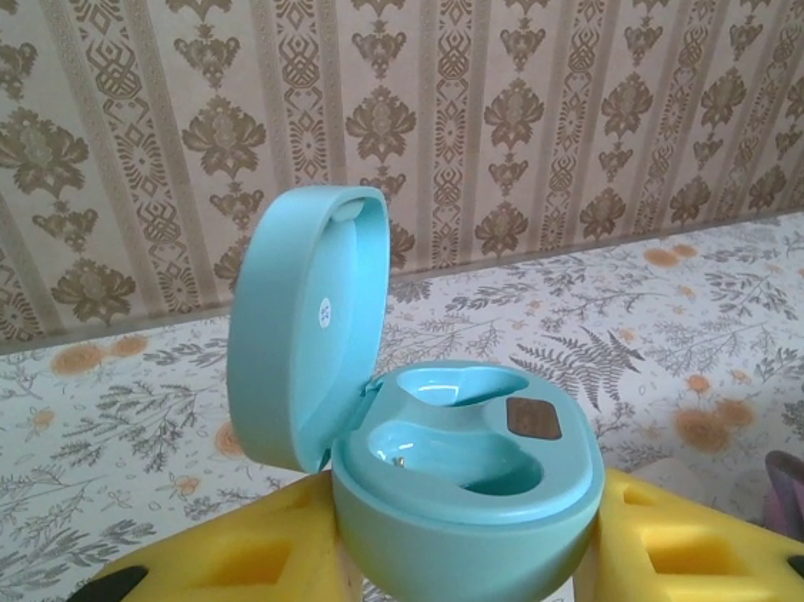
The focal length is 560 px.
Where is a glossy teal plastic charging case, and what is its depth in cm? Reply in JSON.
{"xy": [470, 474], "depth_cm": 8.3}
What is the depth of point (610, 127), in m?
0.633
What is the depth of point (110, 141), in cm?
45.9
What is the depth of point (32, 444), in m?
0.410
